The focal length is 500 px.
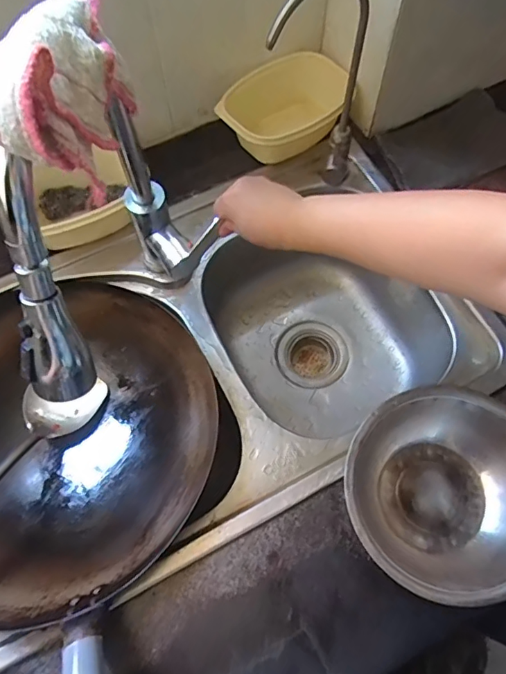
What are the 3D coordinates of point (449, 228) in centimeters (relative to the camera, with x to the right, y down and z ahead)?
(14.4, -7.9, 37.1)

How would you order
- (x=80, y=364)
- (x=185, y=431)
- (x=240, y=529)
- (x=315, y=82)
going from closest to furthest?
1. (x=80, y=364)
2. (x=240, y=529)
3. (x=185, y=431)
4. (x=315, y=82)

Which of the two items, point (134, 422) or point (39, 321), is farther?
point (134, 422)

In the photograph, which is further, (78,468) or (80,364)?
(78,468)

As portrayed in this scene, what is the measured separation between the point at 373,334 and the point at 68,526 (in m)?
0.51

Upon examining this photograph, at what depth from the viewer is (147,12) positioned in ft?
2.04

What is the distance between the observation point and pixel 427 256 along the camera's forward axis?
388 millimetres

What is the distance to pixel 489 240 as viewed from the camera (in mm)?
350

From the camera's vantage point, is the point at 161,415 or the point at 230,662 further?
the point at 161,415

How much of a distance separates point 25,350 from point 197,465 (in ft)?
0.79

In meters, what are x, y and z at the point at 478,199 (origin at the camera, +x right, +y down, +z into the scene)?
(0.161, -0.097, 0.362)

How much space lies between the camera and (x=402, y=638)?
473 mm

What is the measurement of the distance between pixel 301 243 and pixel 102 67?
21.8cm

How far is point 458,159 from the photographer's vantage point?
0.74 m

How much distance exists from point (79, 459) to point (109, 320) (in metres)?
0.18

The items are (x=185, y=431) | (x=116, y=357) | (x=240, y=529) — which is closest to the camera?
(x=240, y=529)

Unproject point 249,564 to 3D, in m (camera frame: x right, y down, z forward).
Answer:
(-0.004, 0.237, 0.503)

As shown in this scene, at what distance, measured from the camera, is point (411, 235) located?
1.291 ft

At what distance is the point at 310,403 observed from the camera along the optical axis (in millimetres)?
747

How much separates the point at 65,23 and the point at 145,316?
0.35 meters

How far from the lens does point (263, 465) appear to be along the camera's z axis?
56.2cm

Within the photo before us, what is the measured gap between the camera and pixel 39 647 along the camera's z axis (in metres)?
0.47

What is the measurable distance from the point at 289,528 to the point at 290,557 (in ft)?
0.10
